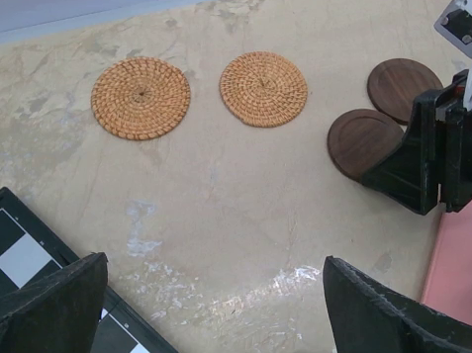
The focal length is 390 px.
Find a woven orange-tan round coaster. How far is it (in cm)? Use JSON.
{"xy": [141, 97], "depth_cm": 42.1}
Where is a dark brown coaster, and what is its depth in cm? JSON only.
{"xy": [398, 80], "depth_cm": 44.7}
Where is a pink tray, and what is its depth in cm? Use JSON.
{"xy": [465, 288], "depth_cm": 36.8}
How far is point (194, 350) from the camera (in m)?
0.34
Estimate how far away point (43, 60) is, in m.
0.44
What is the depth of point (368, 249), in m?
0.38
